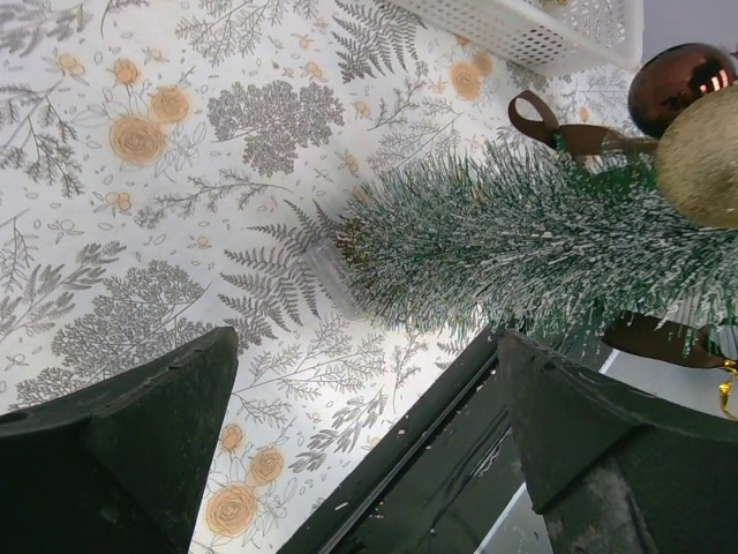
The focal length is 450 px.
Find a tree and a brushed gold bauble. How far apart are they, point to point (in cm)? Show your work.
Tree: at (539, 239), depth ≈ 22.2 cm
Brushed gold bauble: at (698, 147), depth ≈ 12.2 cm
Offset across the image ≈ 1.8 cm
Depth offset = 22.2 − 12.2 = 10.0 cm
Straight-line distance = √(offset across the image² + depth offset²) = √(1.8² + 10.0²) = 10.2 cm
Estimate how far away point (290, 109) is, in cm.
41.9
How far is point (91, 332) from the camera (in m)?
0.325
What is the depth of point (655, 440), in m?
0.067
